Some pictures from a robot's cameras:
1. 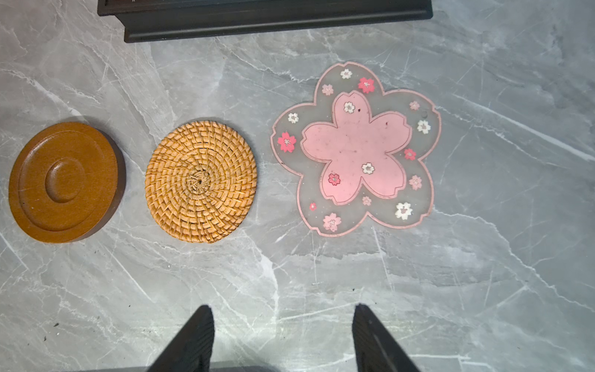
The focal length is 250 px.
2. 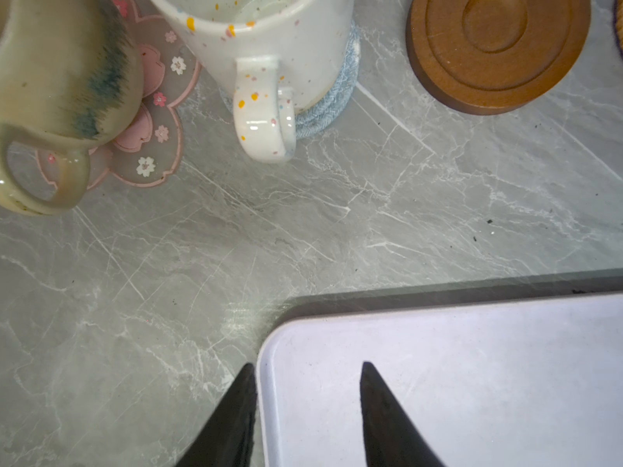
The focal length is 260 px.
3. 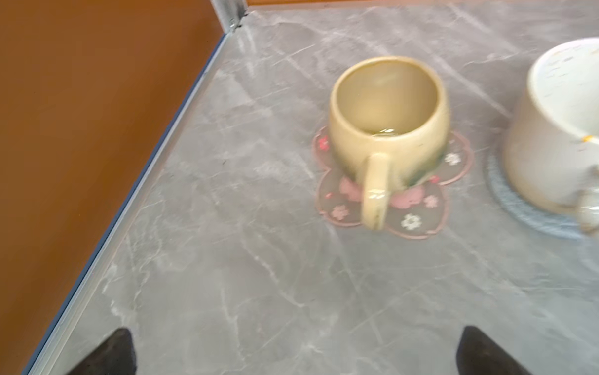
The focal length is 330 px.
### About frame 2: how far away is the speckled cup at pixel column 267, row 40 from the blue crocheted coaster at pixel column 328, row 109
Around 9.2 cm, point to point.

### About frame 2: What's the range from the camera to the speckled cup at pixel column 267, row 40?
It's about 9.5 cm away.

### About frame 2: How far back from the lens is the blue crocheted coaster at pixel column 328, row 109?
That's 18.1 cm.

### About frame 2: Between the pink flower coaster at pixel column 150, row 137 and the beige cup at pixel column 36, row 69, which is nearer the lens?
The beige cup is nearer.

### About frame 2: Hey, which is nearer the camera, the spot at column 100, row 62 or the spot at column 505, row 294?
That's the spot at column 100, row 62.

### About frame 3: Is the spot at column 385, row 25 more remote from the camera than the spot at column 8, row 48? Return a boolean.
True

